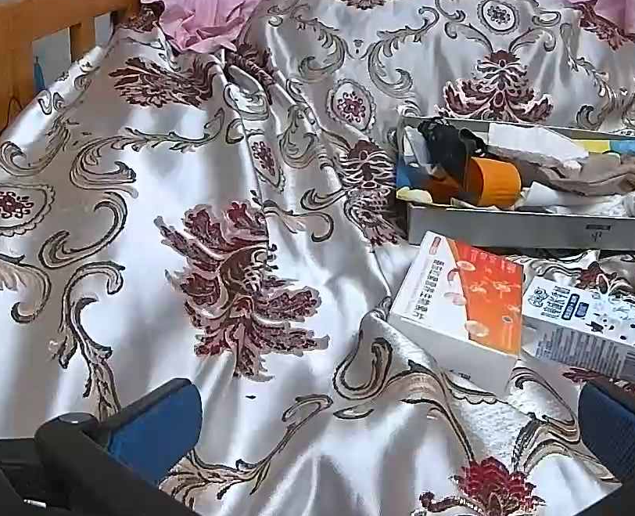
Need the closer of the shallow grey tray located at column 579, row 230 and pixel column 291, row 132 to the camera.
The shallow grey tray located at column 579, row 230
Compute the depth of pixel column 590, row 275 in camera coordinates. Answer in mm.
Roughly 434 mm
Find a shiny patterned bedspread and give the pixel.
column 87, row 236
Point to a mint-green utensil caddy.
Not in the image
